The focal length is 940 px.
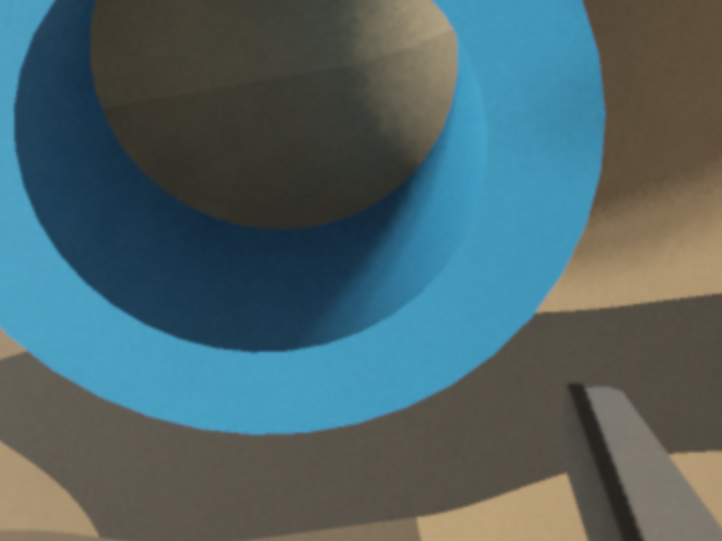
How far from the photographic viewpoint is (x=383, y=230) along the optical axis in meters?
0.194

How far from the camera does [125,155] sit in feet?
0.656

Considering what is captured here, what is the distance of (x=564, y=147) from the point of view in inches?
5.90

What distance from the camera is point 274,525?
0.256 meters

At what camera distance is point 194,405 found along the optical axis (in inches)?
6.89

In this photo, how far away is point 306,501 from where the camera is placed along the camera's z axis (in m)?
0.251

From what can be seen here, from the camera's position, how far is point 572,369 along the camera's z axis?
0.230m

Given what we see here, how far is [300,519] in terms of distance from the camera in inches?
10.02
